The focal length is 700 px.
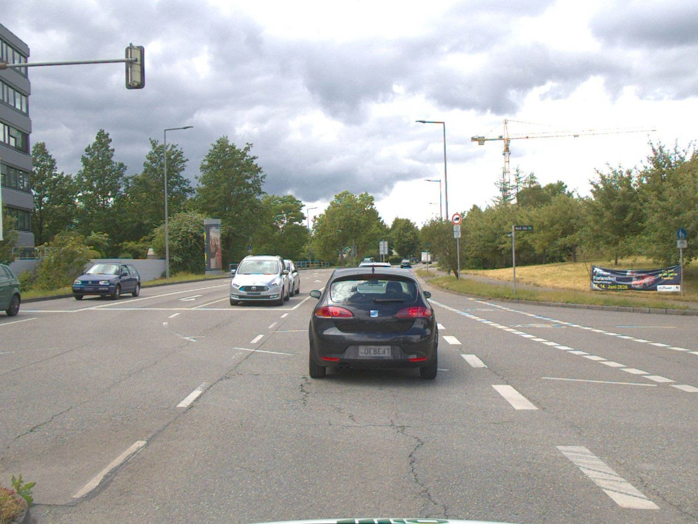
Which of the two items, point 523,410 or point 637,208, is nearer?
point 523,410

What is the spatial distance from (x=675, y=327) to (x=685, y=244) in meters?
11.6

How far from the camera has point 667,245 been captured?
29.3 metres

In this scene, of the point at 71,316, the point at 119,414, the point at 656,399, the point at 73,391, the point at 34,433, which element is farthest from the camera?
the point at 71,316

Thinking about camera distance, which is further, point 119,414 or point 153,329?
point 153,329

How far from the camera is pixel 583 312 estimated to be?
22801mm

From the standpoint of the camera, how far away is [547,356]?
11.7 metres

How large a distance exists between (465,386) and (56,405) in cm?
487

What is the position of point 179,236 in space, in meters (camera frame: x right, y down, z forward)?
(-15.34, -2.26, 64.05)

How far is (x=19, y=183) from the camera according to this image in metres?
61.8

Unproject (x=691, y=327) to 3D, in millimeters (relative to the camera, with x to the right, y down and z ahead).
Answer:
(8518, 1558, 17426)

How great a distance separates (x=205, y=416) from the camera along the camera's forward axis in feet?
23.5

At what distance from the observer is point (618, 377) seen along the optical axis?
387 inches

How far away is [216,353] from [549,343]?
6.36 m

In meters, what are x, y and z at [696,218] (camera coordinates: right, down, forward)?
(13.24, -1.57, 26.67)

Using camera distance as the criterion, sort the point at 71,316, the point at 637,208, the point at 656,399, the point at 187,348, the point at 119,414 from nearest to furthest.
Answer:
the point at 119,414 → the point at 656,399 → the point at 187,348 → the point at 71,316 → the point at 637,208

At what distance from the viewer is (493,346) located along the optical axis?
13.3m

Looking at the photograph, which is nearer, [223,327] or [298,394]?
[298,394]

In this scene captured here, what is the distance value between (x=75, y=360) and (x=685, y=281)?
98.1 ft

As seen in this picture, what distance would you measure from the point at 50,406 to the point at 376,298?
159 inches

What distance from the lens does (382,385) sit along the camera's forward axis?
896cm

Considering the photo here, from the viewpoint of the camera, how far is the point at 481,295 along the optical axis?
29851mm

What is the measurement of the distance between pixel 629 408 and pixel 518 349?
5.31 m
